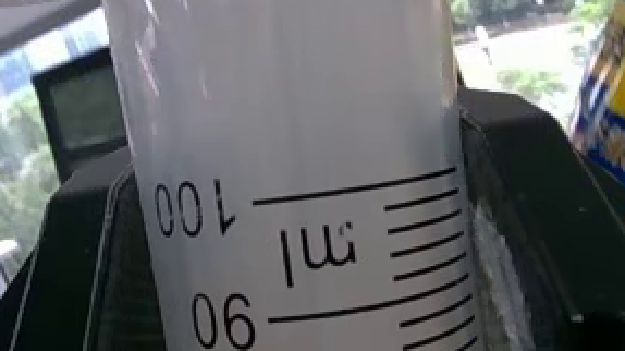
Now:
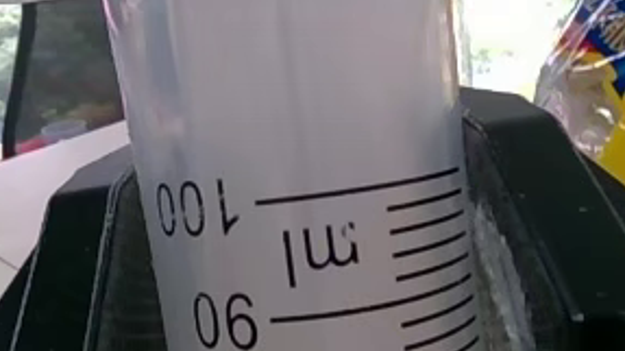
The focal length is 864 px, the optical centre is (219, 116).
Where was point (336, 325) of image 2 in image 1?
moved
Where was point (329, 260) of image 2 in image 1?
moved
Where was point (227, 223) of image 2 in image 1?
moved
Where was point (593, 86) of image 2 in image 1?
hidden
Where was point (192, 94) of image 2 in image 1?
moved
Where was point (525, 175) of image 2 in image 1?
on the gripper
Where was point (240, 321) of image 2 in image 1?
moved
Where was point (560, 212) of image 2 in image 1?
on the gripper
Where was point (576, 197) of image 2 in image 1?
on the gripper
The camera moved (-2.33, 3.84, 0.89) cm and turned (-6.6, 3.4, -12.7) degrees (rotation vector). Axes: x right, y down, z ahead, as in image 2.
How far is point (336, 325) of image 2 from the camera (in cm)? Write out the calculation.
In image 1: it moved, so can't triangulate
Depth ≈ 7.7 cm
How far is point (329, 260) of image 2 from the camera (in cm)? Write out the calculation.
In image 1: it moved, so can't triangulate
Depth ≈ 7.6 cm
